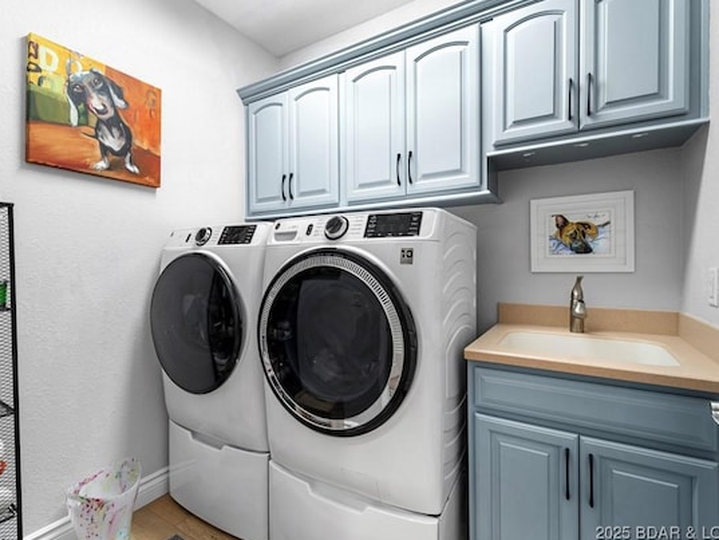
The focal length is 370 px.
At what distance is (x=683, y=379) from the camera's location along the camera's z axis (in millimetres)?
1016

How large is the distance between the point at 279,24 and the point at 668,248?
247 cm

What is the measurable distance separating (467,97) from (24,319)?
205 centimetres

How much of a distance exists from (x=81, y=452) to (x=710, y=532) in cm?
230

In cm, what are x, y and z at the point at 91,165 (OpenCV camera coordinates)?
(-121, -47, 165)

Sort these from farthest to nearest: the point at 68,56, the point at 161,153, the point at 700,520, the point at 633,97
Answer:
the point at 161,153 → the point at 68,56 → the point at 633,97 → the point at 700,520

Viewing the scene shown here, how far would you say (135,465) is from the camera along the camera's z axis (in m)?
1.73

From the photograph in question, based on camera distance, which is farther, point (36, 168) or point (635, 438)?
point (36, 168)

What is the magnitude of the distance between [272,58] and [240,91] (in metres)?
0.55

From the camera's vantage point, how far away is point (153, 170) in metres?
1.89

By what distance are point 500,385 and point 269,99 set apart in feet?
6.53

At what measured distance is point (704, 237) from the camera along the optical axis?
1.31 m

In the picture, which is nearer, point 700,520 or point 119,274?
point 700,520

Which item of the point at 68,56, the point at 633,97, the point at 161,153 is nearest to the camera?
the point at 633,97

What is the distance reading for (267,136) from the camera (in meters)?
2.23

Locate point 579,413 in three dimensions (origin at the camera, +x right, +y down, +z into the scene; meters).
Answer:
(0.70, 0.45, 1.18)

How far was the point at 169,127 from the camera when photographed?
1.99 metres

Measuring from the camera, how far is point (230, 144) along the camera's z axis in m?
2.34

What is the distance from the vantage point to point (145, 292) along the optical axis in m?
1.91

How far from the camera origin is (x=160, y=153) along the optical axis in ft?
6.28

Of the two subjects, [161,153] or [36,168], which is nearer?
[36,168]

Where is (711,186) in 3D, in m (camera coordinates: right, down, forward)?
(1.19, -0.28, 1.24)

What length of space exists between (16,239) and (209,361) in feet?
2.91
